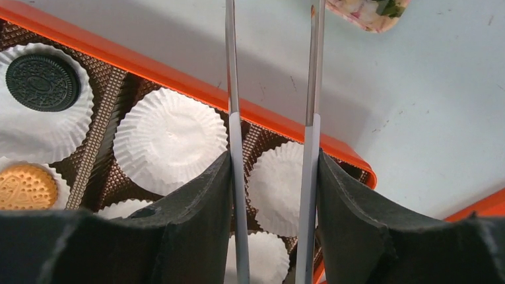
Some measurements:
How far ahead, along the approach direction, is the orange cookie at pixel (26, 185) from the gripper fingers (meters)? 0.029 m
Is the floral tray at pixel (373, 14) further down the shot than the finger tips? no
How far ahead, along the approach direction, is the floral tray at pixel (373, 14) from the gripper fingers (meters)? 0.151 m
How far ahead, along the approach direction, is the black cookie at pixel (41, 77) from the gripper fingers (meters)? 0.083 m
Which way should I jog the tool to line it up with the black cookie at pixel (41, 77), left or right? left
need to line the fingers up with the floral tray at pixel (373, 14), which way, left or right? right
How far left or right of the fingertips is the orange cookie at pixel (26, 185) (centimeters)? left by 21.0 cm
